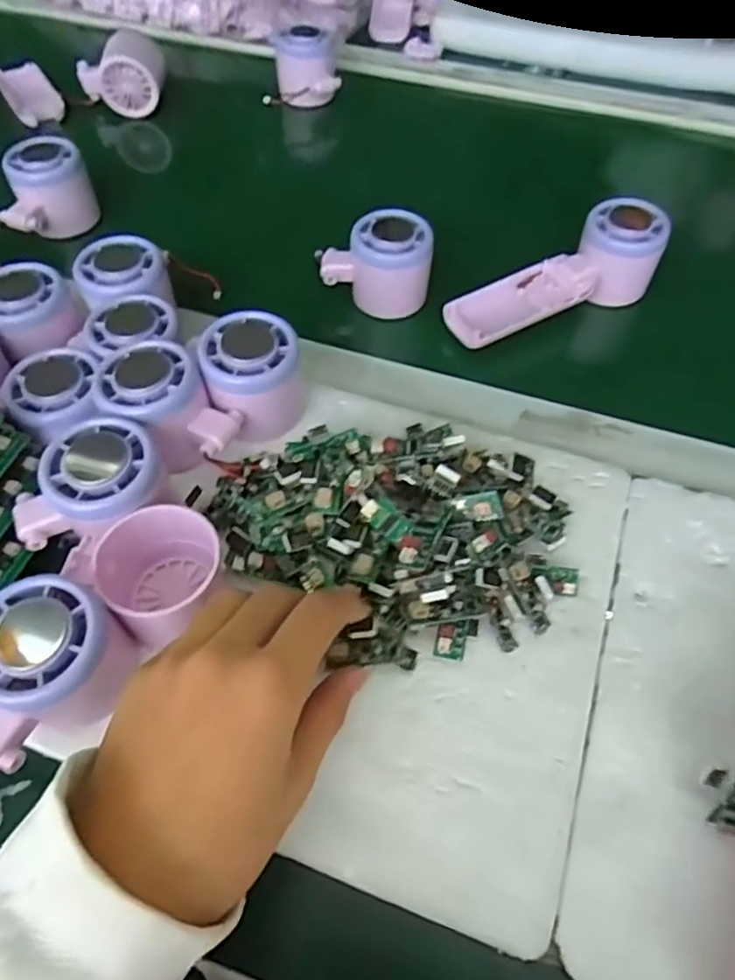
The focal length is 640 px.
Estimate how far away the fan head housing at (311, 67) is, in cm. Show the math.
Edge pixels: (307, 25), (307, 108)
Real size ~ 8.0 cm
Size in pixels = 108 - 25 = 83 px
Distance = focal length * real size / size in pixels = 640 * 8.0 / 83 = 61.7 cm
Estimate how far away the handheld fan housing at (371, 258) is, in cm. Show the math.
Edge pixels: (318, 261), (432, 261)
Real size ~ 8.2 cm
Size in pixels = 432 - 318 = 114 px
Distance = focal length * real size / size in pixels = 640 * 8.2 / 114 = 46.0 cm
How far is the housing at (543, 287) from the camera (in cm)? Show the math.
Edge pixels: (465, 347), (667, 215)
Real size ~ 17.0 cm
Size in pixels = sqrt((667 - 465)**2 + (347 - 215)**2) = 241 px
Distance = focal length * real size / size in pixels = 640 * 17.0 / 241 = 45.1 cm
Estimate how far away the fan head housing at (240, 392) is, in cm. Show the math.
Edge pixels: (247, 310), (247, 443)
Real size ~ 7.6 cm
Size in pixels = 443 - 310 = 133 px
Distance = focal length * real size / size in pixels = 640 * 7.6 / 133 = 36.6 cm
